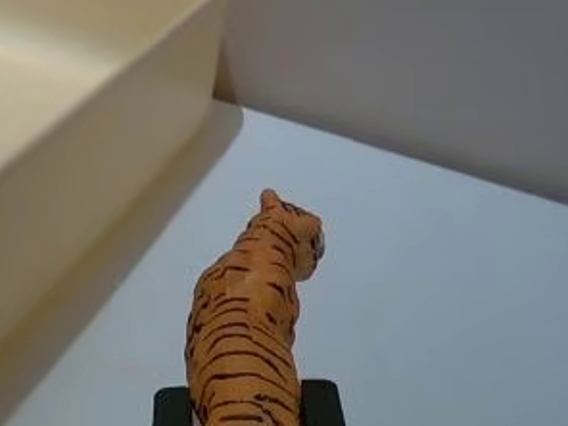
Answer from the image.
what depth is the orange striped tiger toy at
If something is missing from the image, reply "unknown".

0.160 meters

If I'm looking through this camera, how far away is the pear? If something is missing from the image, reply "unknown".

unknown

